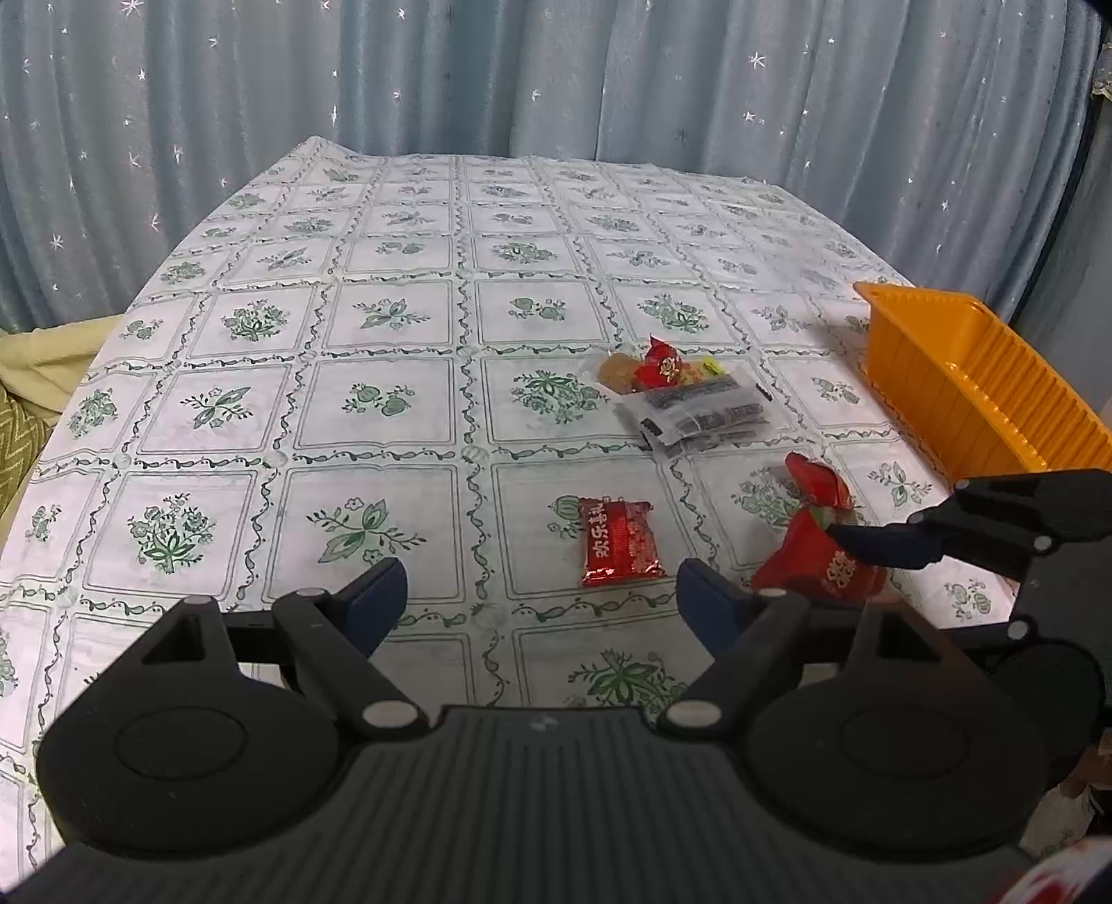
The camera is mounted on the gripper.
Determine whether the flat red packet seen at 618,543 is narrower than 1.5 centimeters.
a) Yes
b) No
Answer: b
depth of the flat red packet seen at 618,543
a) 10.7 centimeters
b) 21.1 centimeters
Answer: b
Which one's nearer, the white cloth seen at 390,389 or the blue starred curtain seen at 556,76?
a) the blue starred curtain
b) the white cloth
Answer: b
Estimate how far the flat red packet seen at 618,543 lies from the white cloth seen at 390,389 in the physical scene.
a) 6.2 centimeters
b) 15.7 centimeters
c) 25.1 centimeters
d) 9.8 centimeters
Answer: b
